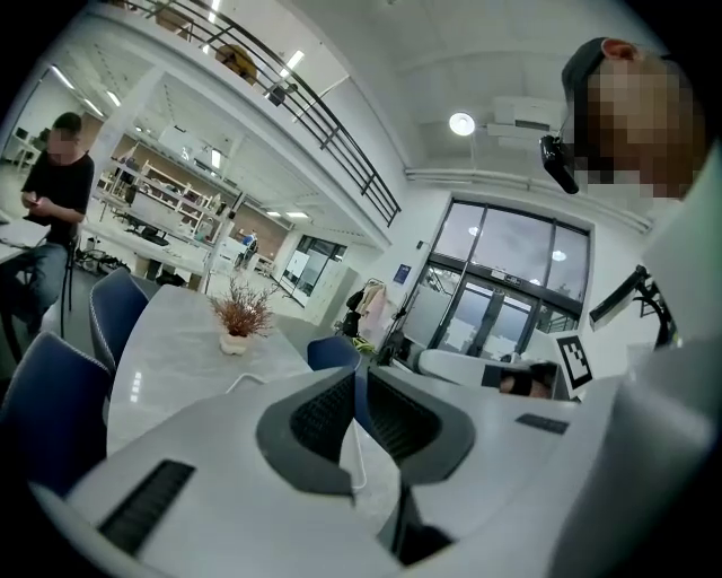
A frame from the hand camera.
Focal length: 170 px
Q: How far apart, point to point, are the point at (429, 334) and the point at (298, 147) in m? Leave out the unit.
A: 4.14
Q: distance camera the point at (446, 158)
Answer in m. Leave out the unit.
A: 3.93
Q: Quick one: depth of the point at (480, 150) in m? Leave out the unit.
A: 2.97
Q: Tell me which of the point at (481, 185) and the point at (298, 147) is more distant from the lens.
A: point at (481, 185)
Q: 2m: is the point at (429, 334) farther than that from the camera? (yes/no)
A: yes
